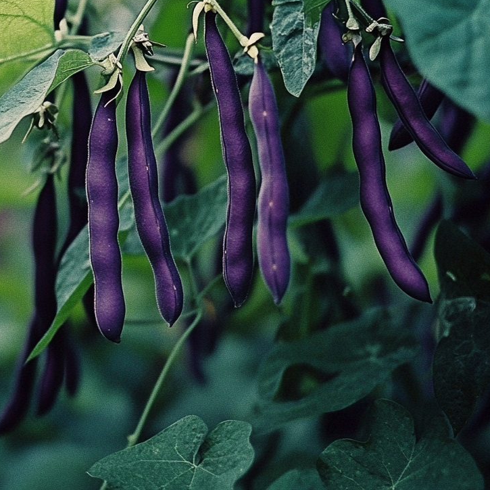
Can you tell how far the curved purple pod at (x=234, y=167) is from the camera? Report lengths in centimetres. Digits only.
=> 43.5
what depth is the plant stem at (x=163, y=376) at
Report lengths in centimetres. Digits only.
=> 51.0
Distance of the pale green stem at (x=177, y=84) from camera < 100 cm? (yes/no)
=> Yes.
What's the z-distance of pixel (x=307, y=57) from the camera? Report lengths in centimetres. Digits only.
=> 44.4
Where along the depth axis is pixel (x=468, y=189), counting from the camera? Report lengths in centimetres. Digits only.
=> 65.2
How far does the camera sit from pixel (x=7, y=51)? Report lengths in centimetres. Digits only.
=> 49.8
